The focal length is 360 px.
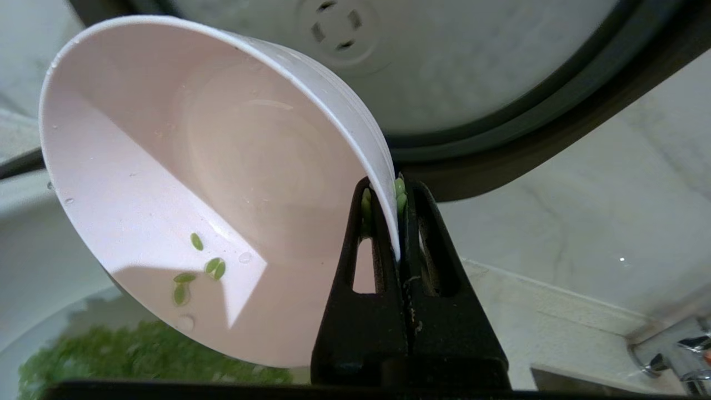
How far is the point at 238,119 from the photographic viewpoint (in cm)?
17.5

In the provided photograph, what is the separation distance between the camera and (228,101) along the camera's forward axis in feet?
0.556

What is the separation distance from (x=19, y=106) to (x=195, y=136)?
0.974 ft

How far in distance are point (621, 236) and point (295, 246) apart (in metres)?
0.406

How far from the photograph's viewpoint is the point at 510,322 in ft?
1.601

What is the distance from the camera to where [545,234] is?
1.358ft

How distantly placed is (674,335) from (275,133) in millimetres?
624

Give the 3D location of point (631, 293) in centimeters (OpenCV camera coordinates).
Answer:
(36.6, 12.3, 46.8)

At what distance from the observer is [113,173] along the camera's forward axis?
0.166 m

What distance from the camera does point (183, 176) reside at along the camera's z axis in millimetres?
190

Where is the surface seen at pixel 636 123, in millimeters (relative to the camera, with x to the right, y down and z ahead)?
(266, -73, 336)

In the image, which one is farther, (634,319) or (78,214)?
(634,319)

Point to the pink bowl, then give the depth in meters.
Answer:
[211,195], 0.197 meters

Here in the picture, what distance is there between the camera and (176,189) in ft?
0.622

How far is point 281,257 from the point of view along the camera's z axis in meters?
0.205

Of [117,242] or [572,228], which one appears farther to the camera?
[572,228]

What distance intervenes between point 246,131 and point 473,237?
0.318 m
